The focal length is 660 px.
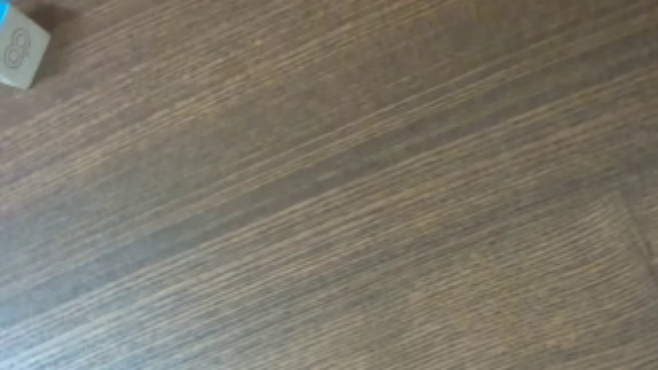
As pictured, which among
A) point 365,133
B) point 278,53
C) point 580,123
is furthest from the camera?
point 278,53

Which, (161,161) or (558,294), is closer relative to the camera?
(558,294)

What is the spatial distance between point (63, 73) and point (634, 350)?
11.21 inches

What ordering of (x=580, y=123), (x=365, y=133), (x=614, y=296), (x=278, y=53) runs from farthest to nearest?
(x=278, y=53)
(x=365, y=133)
(x=580, y=123)
(x=614, y=296)

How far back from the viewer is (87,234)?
0.302 metres

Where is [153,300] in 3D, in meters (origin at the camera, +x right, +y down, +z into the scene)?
(-0.075, 0.050, 0.285)

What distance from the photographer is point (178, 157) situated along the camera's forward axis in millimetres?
302

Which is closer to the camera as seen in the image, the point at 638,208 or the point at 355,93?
the point at 638,208

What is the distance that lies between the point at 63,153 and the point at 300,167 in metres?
0.115

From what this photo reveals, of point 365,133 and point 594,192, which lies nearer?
point 594,192

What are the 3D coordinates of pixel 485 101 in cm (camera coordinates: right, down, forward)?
(6.7, -3.5, 27.7)

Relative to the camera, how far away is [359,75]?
11.54 inches

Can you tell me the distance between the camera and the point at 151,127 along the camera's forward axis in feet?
1.015

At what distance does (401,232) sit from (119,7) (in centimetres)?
17.9

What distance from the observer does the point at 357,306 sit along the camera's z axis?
0.265 meters

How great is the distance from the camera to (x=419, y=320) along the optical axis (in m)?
0.257

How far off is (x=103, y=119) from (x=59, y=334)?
100 mm

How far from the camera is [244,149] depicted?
296 millimetres

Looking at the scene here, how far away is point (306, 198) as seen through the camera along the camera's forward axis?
0.283 meters

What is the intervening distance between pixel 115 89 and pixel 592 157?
8.57 inches

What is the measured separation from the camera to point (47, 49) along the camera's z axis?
1.096 ft

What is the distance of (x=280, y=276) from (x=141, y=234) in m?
0.068

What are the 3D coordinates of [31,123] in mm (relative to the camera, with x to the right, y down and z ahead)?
(-141, -29, 324)
